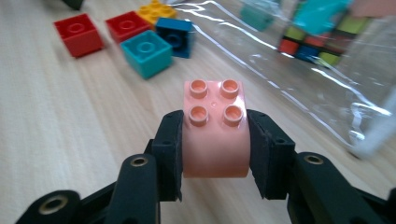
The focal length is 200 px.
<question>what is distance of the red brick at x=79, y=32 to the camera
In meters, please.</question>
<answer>It's 0.184 m away.</answer>
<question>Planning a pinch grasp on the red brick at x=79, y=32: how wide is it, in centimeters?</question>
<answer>Looks like 3.1 cm.</answer>
